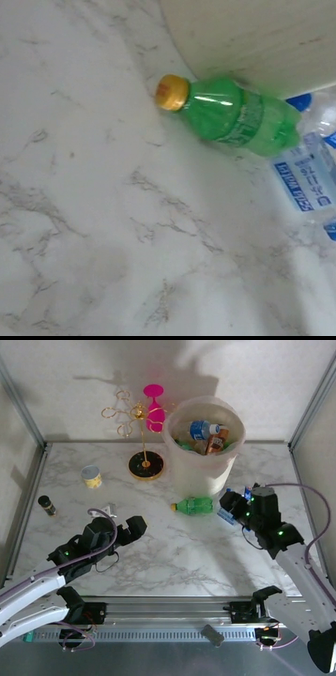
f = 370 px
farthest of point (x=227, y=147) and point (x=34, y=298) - point (x=227, y=147)
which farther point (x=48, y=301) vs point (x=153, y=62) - point (x=153, y=62)
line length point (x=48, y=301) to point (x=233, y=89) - 229 millimeters
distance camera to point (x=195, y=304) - 320 millimeters
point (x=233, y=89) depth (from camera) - 331 millimeters
